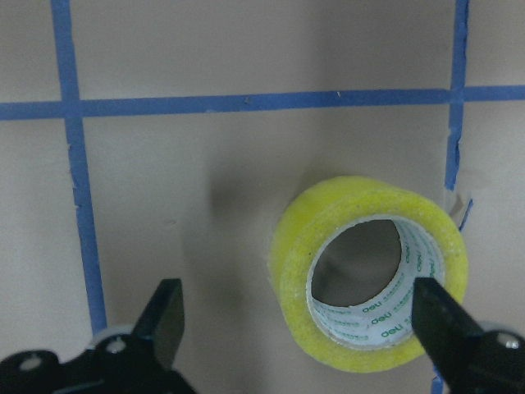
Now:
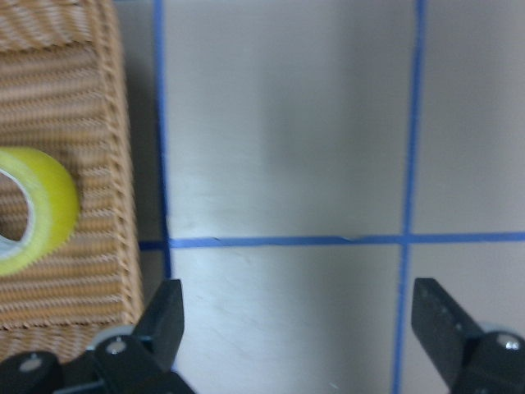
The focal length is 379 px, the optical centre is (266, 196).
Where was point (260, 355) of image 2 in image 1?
out of view
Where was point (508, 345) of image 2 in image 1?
on the gripper
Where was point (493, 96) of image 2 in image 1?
out of view
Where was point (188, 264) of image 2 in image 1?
out of view
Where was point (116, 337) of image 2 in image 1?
on the gripper
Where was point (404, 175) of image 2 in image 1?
out of view
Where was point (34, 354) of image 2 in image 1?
on the gripper
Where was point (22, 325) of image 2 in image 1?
out of view
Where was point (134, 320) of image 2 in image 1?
out of view
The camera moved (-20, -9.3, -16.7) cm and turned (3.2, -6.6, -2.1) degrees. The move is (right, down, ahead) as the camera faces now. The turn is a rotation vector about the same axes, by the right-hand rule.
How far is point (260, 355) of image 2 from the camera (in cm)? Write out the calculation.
Same point in image 1: out of view, so can't triangulate
Depth ≈ 39.7 cm
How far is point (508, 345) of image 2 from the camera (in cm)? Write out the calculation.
Same point in image 1: it moves with the camera, so can't triangulate
Depth ≈ 9.8 cm
